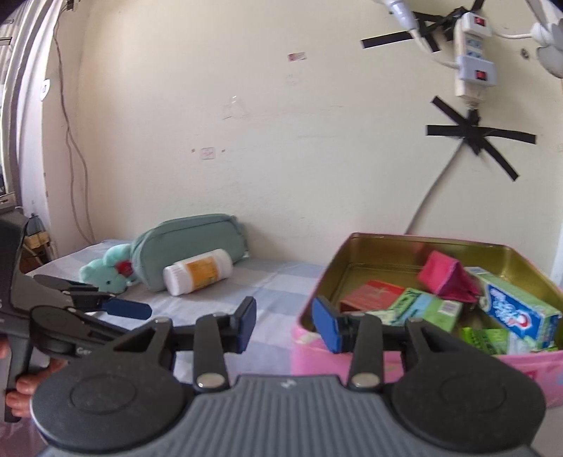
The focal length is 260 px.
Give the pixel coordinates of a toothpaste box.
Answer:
[517,313]

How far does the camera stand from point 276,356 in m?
0.246

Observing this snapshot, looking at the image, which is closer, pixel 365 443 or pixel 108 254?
pixel 365 443

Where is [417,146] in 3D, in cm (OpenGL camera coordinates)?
(21.2, 15.9, -37.0)

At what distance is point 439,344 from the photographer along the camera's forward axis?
7.2 centimetres

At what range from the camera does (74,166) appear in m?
0.641

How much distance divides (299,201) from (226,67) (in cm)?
30.5

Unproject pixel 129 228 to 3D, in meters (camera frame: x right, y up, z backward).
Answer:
(-0.436, 0.045, -0.636)

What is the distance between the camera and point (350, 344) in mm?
102

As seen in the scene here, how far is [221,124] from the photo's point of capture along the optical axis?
18.13 inches

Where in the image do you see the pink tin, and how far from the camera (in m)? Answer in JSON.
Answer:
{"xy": [422, 241], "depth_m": 0.399}

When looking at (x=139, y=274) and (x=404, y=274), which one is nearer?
(x=139, y=274)

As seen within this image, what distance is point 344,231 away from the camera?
457 millimetres

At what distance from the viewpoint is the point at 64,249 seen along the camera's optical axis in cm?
66.3

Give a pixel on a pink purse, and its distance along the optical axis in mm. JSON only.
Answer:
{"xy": [447, 278], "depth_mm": 273}

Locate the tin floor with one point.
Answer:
[371, 274]

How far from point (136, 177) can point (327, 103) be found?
1.590 feet

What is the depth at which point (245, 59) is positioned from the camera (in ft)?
1.322

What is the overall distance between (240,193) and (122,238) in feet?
1.418

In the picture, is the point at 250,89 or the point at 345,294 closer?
the point at 345,294

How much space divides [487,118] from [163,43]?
2.268 ft
